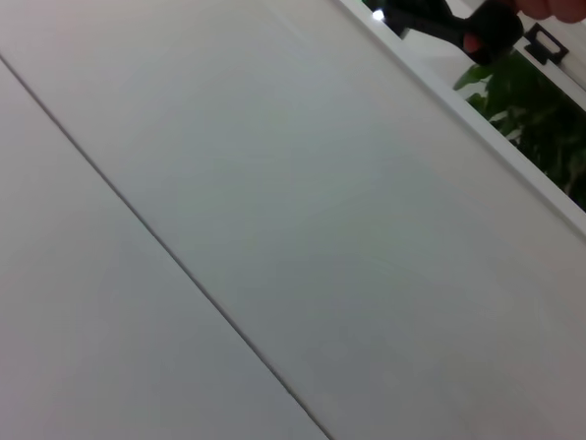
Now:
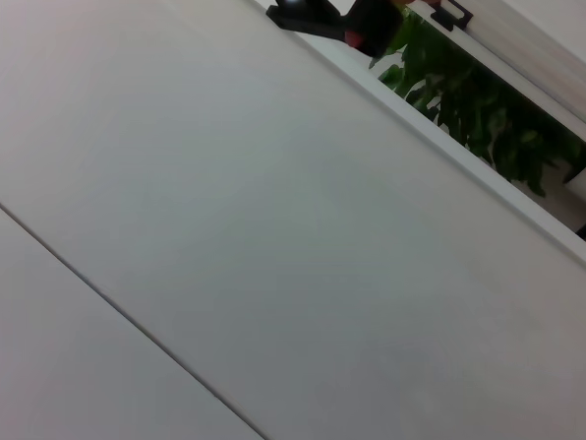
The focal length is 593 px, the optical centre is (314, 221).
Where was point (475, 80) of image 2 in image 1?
[560, 117]
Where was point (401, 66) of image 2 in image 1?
[484, 95]
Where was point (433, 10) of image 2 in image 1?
[528, 42]
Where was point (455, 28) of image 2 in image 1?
[549, 62]
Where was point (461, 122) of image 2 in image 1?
[540, 158]
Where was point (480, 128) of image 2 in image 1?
[559, 166]
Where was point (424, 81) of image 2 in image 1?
[506, 112]
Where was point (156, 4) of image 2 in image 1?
[263, 8]
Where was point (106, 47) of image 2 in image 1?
[213, 43]
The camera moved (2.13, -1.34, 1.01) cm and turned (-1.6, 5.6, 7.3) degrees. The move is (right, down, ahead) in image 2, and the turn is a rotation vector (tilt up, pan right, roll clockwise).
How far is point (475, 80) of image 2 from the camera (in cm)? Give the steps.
In image 1: (560, 117)
Lens distortion: small
Corrected for the turn = (560, 117) rotated by (1.6, -5.6, -7.3) degrees = (480, 78)
Shift in x = 480 − 475 = 5 px, too small to triangulate
Estimated depth ≈ 344.8 cm
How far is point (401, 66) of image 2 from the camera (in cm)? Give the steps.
In image 1: (484, 95)
Lens distortion: small
Corrected for the turn = (484, 95) rotated by (1.6, -5.6, -7.3) degrees = (406, 64)
Shift in x = 406 − 401 = 5 px, too small to triangulate
Estimated depth ≈ 358.1 cm
